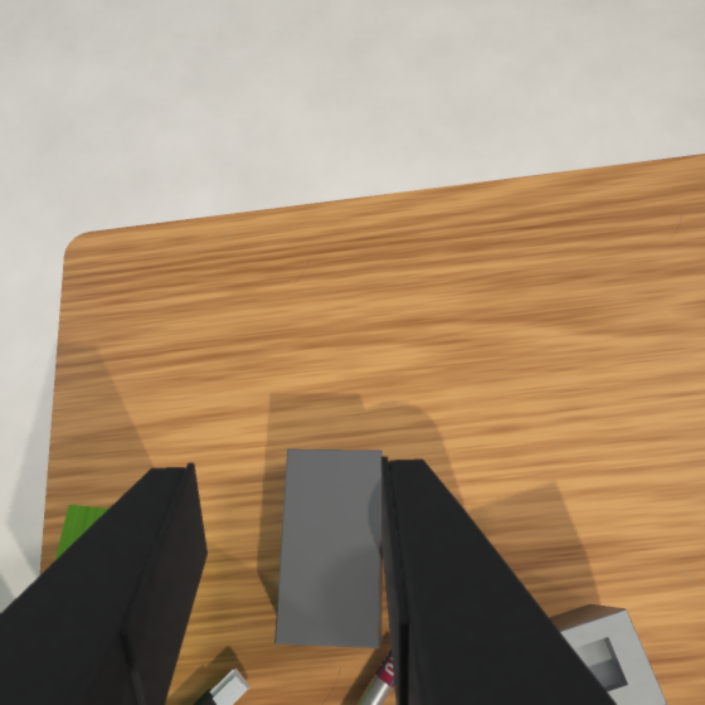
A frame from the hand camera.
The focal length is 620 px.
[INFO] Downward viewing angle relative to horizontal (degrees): 70
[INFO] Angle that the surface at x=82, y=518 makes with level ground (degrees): 0
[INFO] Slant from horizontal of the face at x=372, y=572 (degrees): 1
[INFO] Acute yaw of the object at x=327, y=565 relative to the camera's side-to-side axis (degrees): 88
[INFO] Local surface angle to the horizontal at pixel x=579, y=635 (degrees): 0
